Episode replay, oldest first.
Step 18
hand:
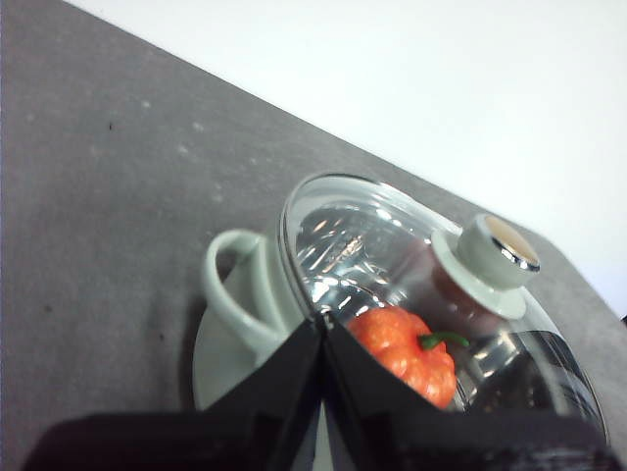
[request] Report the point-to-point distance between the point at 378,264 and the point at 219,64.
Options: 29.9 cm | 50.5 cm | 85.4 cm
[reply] 50.5 cm
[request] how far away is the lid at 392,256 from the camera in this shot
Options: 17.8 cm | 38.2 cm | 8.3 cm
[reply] 38.2 cm
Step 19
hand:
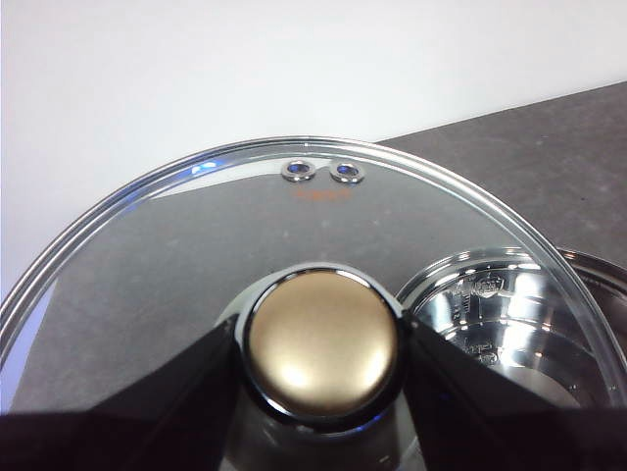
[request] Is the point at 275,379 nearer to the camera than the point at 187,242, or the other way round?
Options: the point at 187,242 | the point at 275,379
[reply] the point at 275,379
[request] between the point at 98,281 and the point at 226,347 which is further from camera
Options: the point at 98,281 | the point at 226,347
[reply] the point at 98,281
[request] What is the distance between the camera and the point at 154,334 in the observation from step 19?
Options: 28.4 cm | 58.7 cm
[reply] 58.7 cm
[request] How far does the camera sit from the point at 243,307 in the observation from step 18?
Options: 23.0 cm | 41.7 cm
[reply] 23.0 cm
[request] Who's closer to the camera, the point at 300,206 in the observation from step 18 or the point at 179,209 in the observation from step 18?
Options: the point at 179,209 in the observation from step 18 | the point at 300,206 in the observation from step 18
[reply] the point at 300,206 in the observation from step 18
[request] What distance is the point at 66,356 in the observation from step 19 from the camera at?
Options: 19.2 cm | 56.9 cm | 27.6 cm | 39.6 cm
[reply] 56.9 cm
